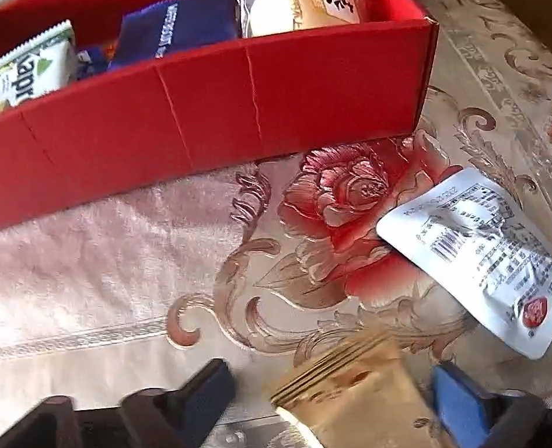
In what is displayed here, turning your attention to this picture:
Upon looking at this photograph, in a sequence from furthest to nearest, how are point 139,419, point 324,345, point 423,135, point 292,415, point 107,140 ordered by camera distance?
point 423,135
point 107,140
point 324,345
point 292,415
point 139,419

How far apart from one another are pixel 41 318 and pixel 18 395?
38 mm

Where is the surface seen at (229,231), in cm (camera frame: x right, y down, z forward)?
(-2.1, 0.3, 19.5)

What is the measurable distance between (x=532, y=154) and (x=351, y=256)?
0.390 ft

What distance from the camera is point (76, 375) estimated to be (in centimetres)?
16.3

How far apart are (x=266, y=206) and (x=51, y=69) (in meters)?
0.139

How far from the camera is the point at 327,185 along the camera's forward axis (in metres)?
0.203

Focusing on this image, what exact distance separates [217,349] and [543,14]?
0.476 m

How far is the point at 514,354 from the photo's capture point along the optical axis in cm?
14.8

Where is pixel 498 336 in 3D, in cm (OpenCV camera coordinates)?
(8.8, 4.4, 15.3)

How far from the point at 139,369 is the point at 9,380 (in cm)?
7.0

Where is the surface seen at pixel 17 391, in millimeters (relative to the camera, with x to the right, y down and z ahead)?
(-119, 70, 161)

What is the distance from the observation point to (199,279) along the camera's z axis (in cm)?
18.3

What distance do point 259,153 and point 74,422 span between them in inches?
6.10

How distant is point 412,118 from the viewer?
8.12 inches

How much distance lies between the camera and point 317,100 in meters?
0.188

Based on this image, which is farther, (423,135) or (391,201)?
(423,135)

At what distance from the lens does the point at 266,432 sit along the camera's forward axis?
0.145 meters

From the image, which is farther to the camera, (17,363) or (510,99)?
(510,99)

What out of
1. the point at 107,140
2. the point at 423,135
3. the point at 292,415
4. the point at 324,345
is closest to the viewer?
the point at 292,415

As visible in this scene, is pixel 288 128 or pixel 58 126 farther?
pixel 288 128

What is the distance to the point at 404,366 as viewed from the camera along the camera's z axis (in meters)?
0.152

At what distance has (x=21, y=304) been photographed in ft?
0.608
